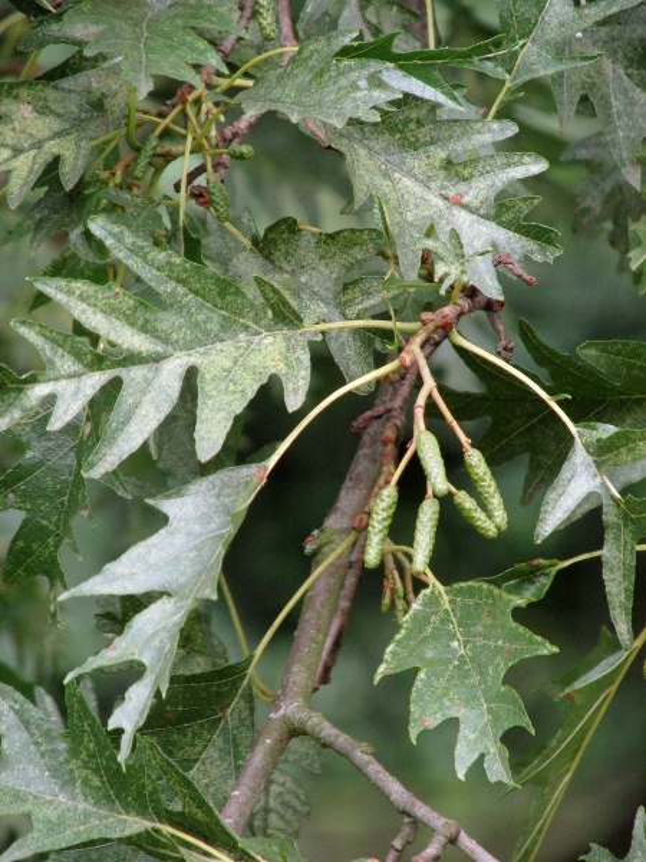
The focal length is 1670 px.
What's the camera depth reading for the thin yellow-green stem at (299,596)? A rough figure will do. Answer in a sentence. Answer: The depth of the thin yellow-green stem at (299,596) is 39 centimetres.
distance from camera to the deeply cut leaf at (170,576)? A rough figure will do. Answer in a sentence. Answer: The camera sees the deeply cut leaf at (170,576) at a depth of 34 centimetres.
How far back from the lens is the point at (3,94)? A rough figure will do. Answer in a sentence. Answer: Looking through the camera, the point at (3,94) is about 39 centimetres away.
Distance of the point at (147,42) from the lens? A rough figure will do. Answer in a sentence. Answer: Seen from the camera, the point at (147,42) lies at a depth of 36 centimetres.
